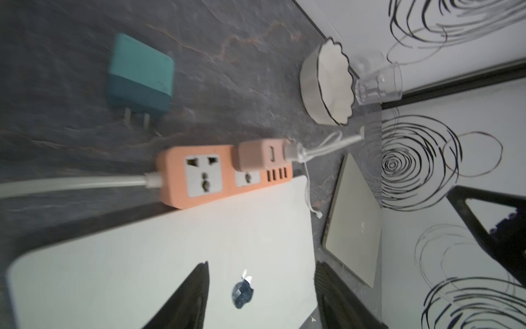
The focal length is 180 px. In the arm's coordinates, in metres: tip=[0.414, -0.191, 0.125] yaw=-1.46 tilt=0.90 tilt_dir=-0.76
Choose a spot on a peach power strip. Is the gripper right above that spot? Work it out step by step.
Peach power strip: pixel (201, 178)
Spot straight below the gripper: (183, 230)
Error right in the image ≈ 0.008 m
Error up in the image ≈ 0.044 m
Image right, in the arm's axes = (cos(yaw), sin(yaw)) = (cos(-1.46), sin(-1.46)) = (0.111, -0.994)
Image up, in the arm's axes = (-sin(yaw), cos(yaw)) = (0.994, 0.111)
Move = error right × image right + error up × image up = 0.008 × (0.111, -0.994) + 0.044 × (0.994, 0.111) = (0.045, -0.003) m
Target = tip + move = (0.414, -0.191) + (0.045, -0.003) = (0.459, -0.194) m
Length of the move = √(0.045² + (-0.003)²) = 0.045 m
Lined up (within 0.02 m)? 0.045 ≥ 0.02, so no
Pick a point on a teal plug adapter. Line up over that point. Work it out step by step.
Teal plug adapter: pixel (141, 67)
Spot straight below the gripper: (183, 230)
Error right in the image ≈ -0.041 m
Error up in the image ≈ 0.123 m
Image right, in the arm's axes = (cos(yaw), sin(yaw)) = (cos(-1.46), sin(-1.46)) = (0.111, -0.994)
Image up, in the arm's axes = (-sin(yaw), cos(yaw)) = (0.994, 0.111)
Move = error right × image right + error up × image up = -0.041 × (0.111, -0.994) + 0.123 × (0.994, 0.111) = (0.118, 0.054) m
Target = tip + move = (0.414, -0.191) + (0.118, 0.054) = (0.532, -0.137) m
Length of the move = √(0.118² + 0.054²) = 0.130 m
Lined up already (within 0.02 m)? 0.130 ≥ 0.02, so no
